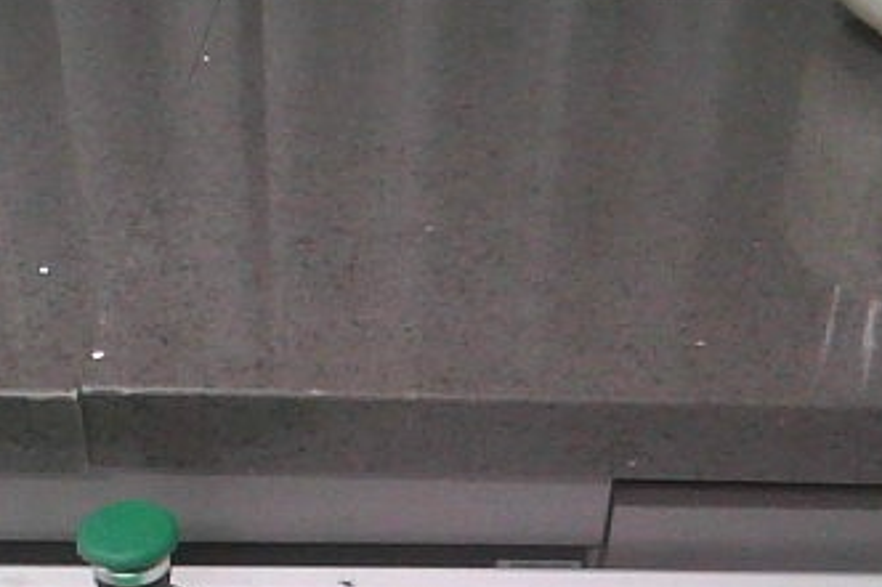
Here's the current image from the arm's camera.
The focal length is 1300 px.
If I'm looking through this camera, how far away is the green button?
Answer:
From the lens, the green button is about 48.9 centimeters away.
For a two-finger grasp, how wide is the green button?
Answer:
The physical width of the green button comes out to 3.6 centimeters.
